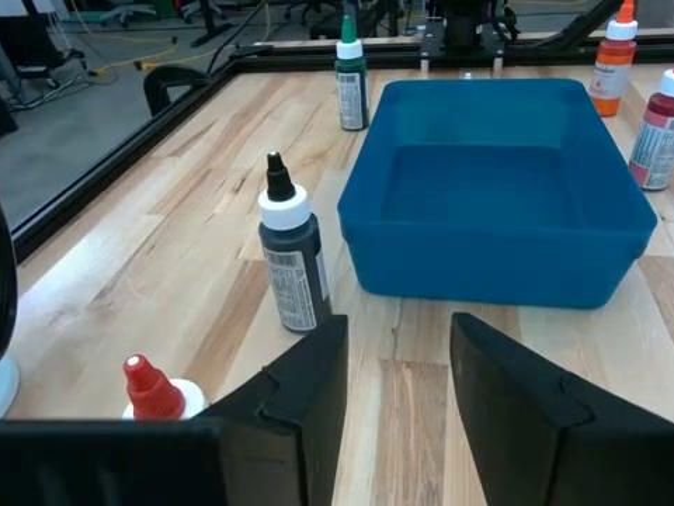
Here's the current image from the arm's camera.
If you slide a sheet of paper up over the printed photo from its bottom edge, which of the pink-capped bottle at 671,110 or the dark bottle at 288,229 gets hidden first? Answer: The dark bottle
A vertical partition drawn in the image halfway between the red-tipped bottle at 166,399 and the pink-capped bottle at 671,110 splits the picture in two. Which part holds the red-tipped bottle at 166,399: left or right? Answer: Left
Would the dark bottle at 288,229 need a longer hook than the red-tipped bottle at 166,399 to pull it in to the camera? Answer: Yes
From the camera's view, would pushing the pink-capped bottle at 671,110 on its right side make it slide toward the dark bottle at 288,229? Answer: Yes
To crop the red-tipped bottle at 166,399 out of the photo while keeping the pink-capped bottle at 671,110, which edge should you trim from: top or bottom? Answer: Bottom
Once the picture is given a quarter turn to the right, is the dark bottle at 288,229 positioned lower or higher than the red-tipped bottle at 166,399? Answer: Lower
